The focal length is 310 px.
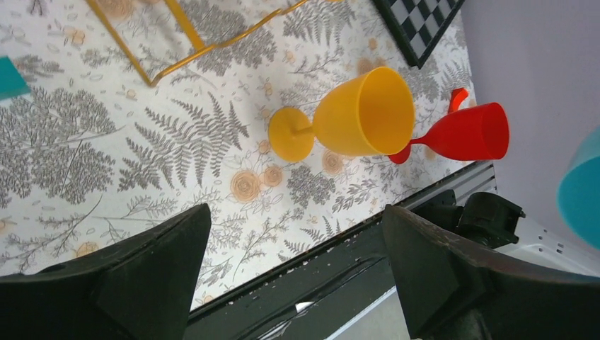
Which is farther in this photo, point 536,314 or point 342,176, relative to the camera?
point 342,176

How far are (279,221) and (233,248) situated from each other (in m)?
0.07

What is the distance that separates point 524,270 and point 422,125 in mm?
576

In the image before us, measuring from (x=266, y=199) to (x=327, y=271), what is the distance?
0.486ft

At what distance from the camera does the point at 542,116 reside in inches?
26.02

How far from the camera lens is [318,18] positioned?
457 mm

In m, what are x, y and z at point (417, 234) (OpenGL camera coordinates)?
(0.041, -0.022, -0.107)

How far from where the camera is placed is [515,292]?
58 millimetres

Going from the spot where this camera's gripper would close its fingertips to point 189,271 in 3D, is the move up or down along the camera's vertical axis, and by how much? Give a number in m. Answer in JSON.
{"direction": "down", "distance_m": 0.021}

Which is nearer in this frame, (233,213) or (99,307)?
(99,307)

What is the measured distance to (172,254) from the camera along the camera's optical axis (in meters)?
0.11

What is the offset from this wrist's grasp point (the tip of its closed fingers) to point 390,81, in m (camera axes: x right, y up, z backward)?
(0.091, 0.110, -0.155)

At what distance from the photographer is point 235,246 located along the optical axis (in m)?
0.37

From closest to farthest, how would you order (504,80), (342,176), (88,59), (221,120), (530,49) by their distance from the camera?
(88,59), (221,120), (342,176), (530,49), (504,80)

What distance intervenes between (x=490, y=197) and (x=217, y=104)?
1.433 feet

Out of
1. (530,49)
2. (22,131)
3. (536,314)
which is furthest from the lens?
(530,49)

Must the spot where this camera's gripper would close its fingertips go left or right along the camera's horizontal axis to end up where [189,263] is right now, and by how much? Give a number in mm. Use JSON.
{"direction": "left", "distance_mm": 43}

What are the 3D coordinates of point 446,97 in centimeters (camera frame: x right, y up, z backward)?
(31.5, 16.4, -65.6)

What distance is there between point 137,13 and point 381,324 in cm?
55.4

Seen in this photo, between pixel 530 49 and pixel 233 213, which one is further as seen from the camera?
pixel 530 49

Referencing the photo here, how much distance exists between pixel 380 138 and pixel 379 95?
0.148ft

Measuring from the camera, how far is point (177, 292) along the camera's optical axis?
11.0cm

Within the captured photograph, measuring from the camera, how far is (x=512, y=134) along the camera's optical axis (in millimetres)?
715

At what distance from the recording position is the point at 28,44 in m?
0.27

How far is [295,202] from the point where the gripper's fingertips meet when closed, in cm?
27.3

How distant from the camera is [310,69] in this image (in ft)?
1.46

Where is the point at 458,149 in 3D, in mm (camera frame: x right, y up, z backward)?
(227, 35, -439)
